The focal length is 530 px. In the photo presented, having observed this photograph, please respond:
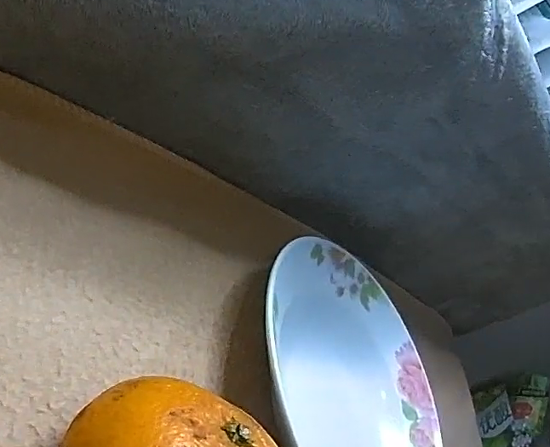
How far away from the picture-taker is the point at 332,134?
0.784ft

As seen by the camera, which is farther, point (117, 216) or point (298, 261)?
point (298, 261)

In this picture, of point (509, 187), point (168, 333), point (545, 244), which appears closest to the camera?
point (168, 333)

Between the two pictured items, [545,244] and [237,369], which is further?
[545,244]

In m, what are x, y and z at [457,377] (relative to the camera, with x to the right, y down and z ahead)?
(0.192, 0.145, 0.495)

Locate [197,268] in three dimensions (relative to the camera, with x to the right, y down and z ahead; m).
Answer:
(-0.034, 0.020, 0.229)

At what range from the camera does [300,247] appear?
267mm

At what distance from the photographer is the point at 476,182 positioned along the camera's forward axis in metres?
0.317

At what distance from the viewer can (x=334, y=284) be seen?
29.8cm

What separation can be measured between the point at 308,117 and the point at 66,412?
15.3 centimetres

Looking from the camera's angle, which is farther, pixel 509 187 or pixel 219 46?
pixel 509 187

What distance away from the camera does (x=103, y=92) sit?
0.184 metres

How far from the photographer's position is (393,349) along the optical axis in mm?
325

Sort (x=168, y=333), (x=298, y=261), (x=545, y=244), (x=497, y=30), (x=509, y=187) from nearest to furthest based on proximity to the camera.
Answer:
1. (x=168, y=333)
2. (x=497, y=30)
3. (x=298, y=261)
4. (x=509, y=187)
5. (x=545, y=244)

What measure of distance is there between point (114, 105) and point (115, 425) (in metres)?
0.125

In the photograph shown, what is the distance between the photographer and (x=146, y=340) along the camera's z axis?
18.5 cm

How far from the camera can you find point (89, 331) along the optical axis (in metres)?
0.165

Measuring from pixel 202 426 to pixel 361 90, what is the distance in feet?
0.509

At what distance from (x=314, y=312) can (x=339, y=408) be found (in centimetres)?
5.3

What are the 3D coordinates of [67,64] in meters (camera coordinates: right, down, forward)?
(-0.069, -0.059, 0.168)

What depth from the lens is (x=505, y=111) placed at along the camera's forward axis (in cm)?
26.3

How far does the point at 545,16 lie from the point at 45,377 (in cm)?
53.3

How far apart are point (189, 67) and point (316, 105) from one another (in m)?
0.059
